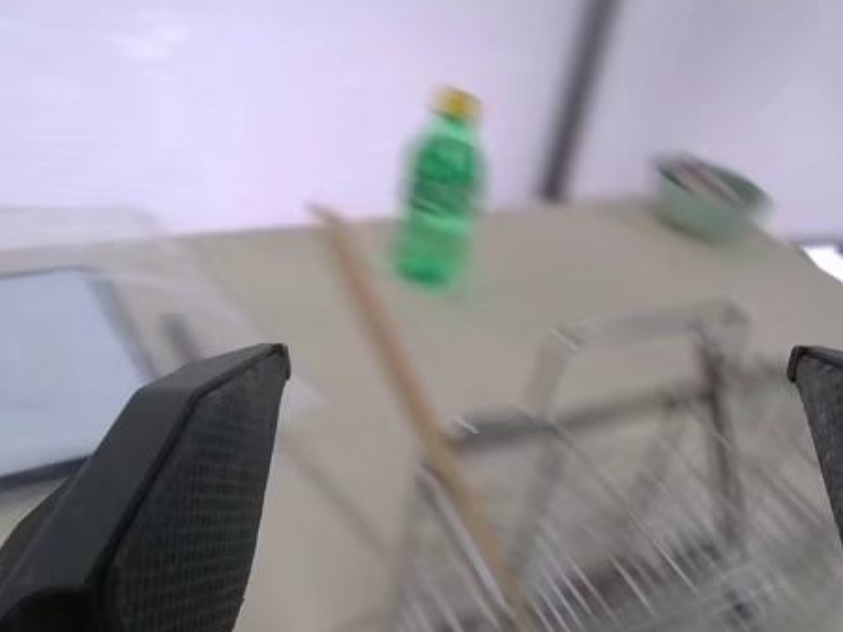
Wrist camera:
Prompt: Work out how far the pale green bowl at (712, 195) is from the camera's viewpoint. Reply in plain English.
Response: Looking through the camera, the pale green bowl at (712, 195) is about 32.8 inches away.

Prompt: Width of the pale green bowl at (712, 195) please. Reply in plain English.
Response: Measured across, the pale green bowl at (712, 195) comes to 5.1 inches.

